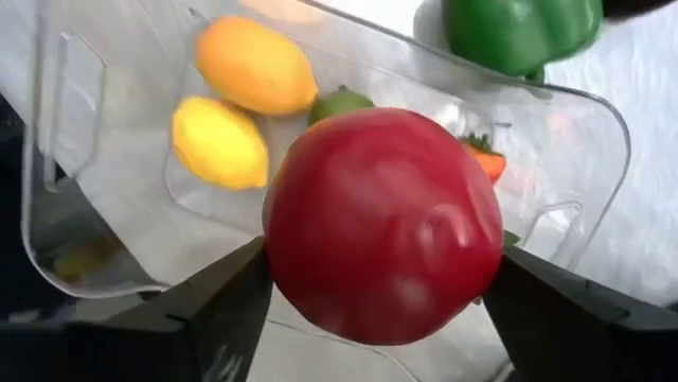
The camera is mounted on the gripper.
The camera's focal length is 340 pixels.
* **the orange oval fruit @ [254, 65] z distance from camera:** 191 millimeters
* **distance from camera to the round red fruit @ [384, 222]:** 75 millimeters
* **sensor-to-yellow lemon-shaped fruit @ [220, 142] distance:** 209 millimeters
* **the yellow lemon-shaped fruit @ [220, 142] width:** 61 millimeters
